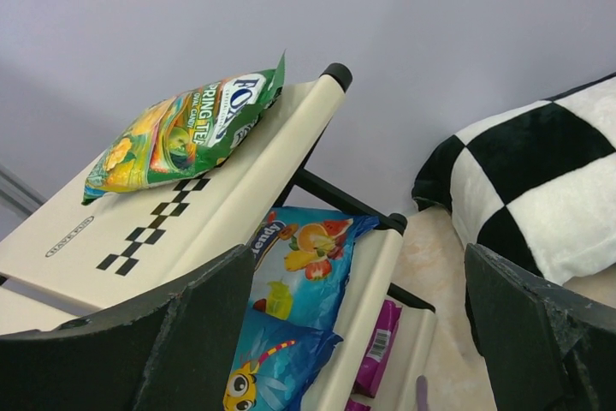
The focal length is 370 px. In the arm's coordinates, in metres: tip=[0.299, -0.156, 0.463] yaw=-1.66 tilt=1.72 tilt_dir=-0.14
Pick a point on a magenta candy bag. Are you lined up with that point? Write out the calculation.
Magenta candy bag: at (374, 364)
Where the gripper would land if lowered straight down: (373, 282)
Gap right in the image ≈ -0.104 m
Gap up in the image ≈ 0.138 m (measured in the arm's xy plane; from this camera angle, the point appears below the landing spot)
Image right, in the arm's axes = (cos(yaw), sin(yaw)) = (cos(-1.66), sin(-1.66)) = (-0.089, -0.996)
Image up, in the arm's axes = (-sin(yaw), cos(yaw)) = (0.996, -0.089)
Move = gap right × image right + gap up × image up = -0.104 × (-0.089, -0.996) + 0.138 × (0.996, -0.089) = (0.147, 0.091) m
Target = tip + move = (0.299, -0.156) + (0.147, 0.091) = (0.446, -0.065) m
Length of the move = √(0.147² + 0.091²) = 0.173 m
Lined up (within 0.02 m)? 0.173 ≥ 0.02, so no
